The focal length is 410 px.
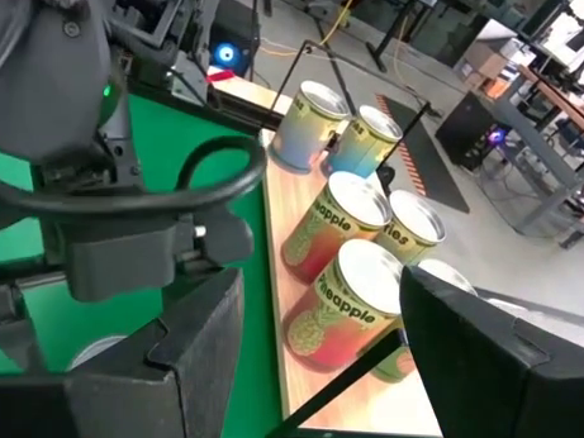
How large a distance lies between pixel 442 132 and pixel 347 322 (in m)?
3.410

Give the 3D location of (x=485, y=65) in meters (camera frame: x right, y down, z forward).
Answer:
(2.071, -1.645, 4.399)

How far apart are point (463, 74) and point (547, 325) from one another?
345.3 centimetres

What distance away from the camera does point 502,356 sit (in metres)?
0.064

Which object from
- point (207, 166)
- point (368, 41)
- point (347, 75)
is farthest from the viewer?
point (368, 41)

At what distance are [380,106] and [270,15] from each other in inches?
52.17

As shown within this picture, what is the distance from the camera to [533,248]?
2.731 m

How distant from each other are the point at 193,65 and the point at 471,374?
621 millimetres

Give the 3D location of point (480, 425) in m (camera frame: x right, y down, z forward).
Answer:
(0.033, 0.036, 0.070)

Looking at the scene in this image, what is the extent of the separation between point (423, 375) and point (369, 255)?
0.752ft

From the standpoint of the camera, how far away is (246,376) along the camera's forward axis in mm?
353

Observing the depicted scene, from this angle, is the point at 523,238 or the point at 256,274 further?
the point at 523,238

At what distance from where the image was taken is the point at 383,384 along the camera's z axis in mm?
360

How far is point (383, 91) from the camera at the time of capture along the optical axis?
11.566 feet

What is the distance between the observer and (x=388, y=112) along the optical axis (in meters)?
3.230

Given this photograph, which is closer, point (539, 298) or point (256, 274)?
point (256, 274)

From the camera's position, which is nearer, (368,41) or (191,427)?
(191,427)

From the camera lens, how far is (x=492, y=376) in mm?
67

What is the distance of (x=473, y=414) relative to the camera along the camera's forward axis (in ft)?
0.239

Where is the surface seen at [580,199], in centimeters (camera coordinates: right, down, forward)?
(207.7, -14.1, 294.5)

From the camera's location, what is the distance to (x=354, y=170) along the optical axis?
0.549 m

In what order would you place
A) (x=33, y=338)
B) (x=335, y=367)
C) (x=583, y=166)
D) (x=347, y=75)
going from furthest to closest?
1. (x=347, y=75)
2. (x=583, y=166)
3. (x=335, y=367)
4. (x=33, y=338)

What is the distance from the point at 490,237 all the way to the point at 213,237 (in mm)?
2642
